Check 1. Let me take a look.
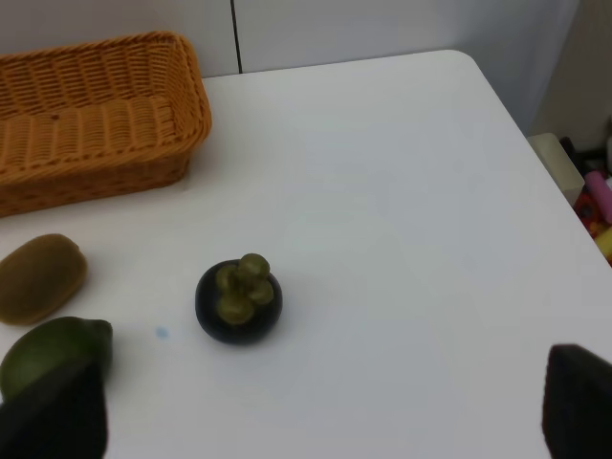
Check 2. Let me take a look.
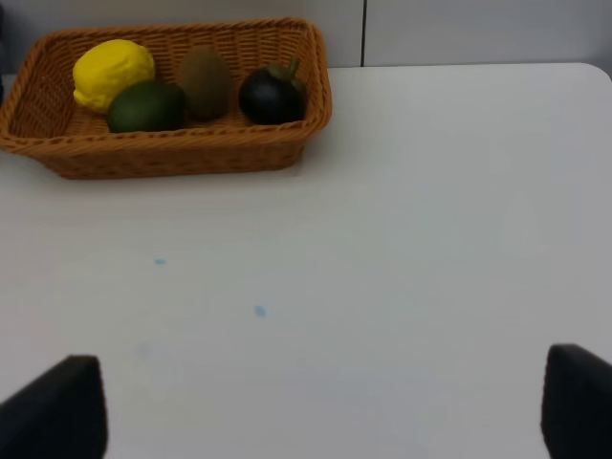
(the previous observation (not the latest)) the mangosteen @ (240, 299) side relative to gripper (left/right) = left
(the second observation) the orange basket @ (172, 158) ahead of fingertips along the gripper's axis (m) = 0.423
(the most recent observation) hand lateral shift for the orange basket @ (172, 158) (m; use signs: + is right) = -0.125
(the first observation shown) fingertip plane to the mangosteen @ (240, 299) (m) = 0.250
